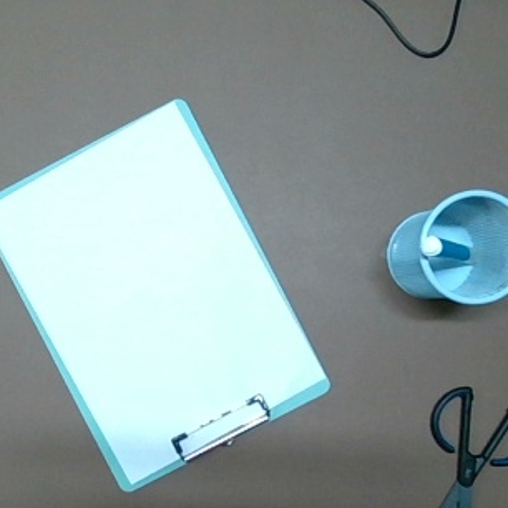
Input: Can you estimate how wide the clipboard actually is, in cm? Digits only.
Output: 22.0
Input: Report the depth value at the clipboard. Give it in cm. Digits only.
Output: 60.4
